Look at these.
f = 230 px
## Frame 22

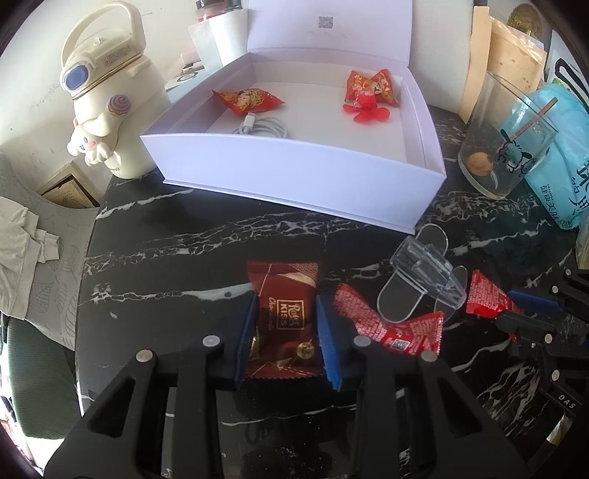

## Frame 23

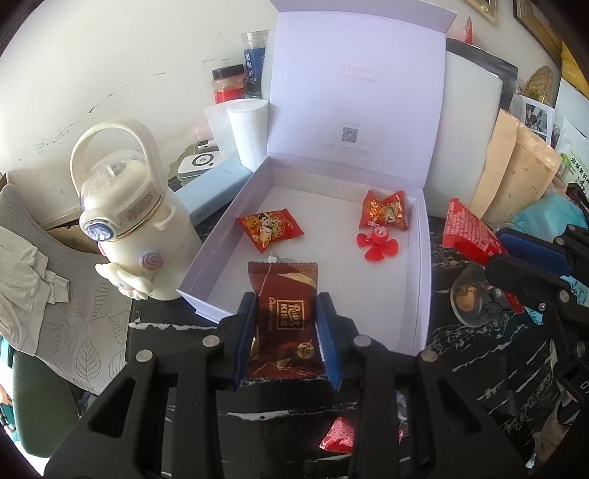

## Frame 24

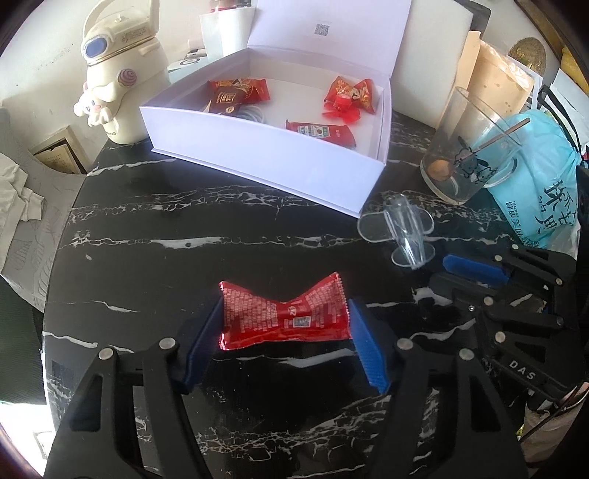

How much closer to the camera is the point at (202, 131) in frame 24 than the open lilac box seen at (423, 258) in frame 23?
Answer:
0.048 m
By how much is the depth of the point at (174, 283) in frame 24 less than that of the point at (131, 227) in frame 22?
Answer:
0.030 m
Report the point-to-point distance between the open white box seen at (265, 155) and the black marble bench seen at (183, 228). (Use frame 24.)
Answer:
Approx. 0.083 m
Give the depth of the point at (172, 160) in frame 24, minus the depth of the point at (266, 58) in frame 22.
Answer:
-0.049 m
